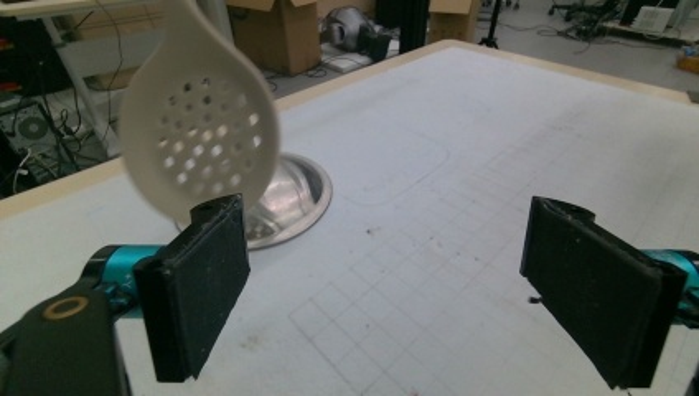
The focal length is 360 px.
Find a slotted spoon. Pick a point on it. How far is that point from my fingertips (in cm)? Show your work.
Where the fingertips would meet: pixel (380, 221), depth ≈ 11.4 cm
Slotted spoon: pixel (197, 116), depth ≈ 21.5 cm
Forward = object depth − fingertip depth = 21.5 − 11.4 = 10.1 cm
Right of the fingertips ≈ -10.2 cm
Down from the fingertips ≈ -5.7 cm
Distance = √(forward² + right² + down²) = √(10.1² + (-10.2)² + (-5.7)²) = 15.4 cm
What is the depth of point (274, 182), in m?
0.351
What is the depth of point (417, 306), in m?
0.249
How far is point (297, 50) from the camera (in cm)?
226.4
